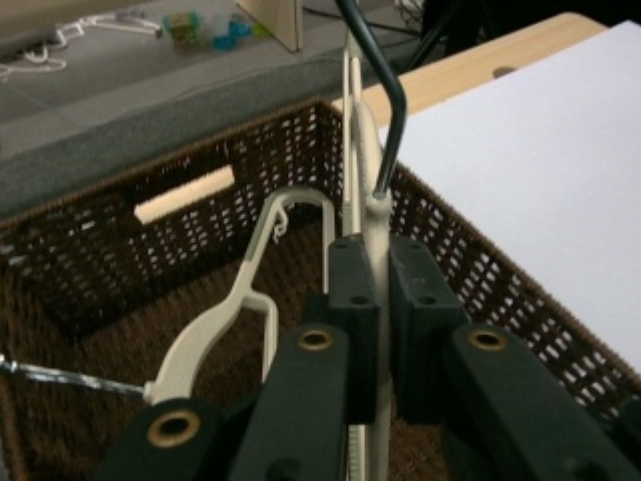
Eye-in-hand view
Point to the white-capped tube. I can't answer that: there isn't a white-capped tube in the photo.
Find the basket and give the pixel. (503,291)
